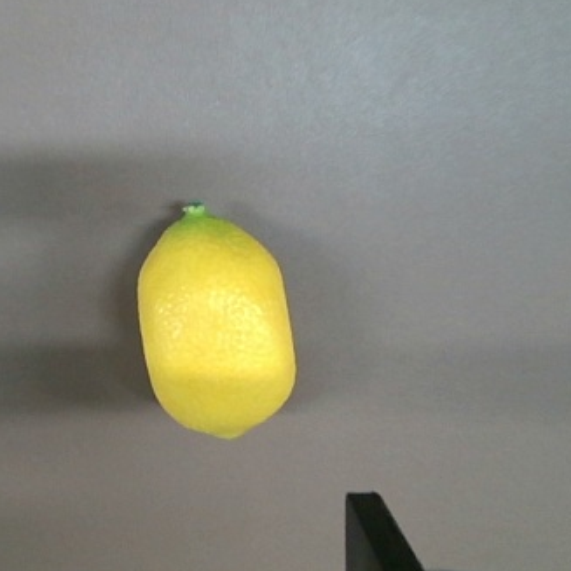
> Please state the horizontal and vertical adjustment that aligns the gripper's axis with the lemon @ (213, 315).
Move 1.9 cm to the right and 3.1 cm up.
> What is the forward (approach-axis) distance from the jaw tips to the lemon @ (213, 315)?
7.7 cm more.
